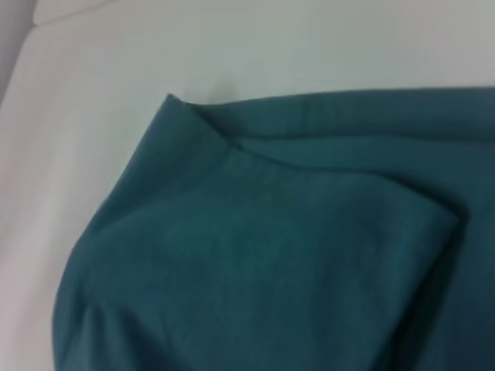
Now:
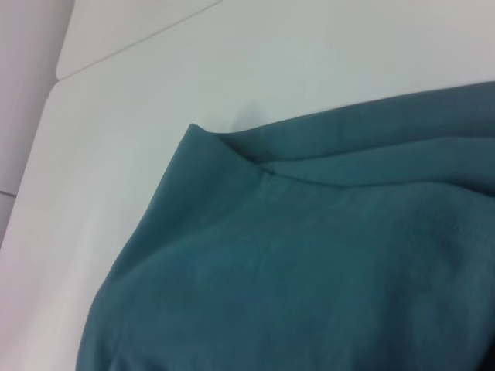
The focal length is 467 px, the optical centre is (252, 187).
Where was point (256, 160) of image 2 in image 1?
[227, 133]
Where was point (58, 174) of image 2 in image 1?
[33, 123]
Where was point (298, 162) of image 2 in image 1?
[264, 140]
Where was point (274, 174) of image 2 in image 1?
[242, 149]
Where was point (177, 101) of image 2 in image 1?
[156, 66]
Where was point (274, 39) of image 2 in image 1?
[252, 17]
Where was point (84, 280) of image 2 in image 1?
[57, 229]
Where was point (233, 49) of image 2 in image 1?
[213, 21]
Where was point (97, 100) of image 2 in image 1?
[75, 53]
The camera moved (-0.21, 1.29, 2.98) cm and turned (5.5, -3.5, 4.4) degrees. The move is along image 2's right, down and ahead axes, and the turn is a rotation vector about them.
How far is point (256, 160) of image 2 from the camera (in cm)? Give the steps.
Same point in image 1: (227, 133)
Lens distortion: small
Without the rotation = (227, 133) rotated by (-5.5, 3.5, -4.4) degrees = (253, 179)
Shift in y = 179 − 160 = 19 px
Pixels from centre = 179 − 187 = -8 px
Depth = (focal length × move down − pixels from centre × move ahead) / shift = (467 × 1.29 − (-8) × 2.98) / 19 = (602.43 − (-23.84)) / 19 = 626.27 / 19 = 33.0 cm
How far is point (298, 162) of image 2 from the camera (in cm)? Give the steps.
Same point in image 1: (264, 140)
Lens distortion: small
Without the rotation = (264, 140) rotated by (-5.5, 3.5, -4.4) degrees = (291, 183)
Shift in y = 183 − 162 = 21 px
Pixels from centre = 183 − 187 = -4 px
Depth = (focal length × move down − pixels from centre × move ahead) / shift = (467 × 1.29 − (-4) × 2.98) / 21 = (602.43 − (-11.92)) / 21 = 614.35 / 21 = 29.3 cm
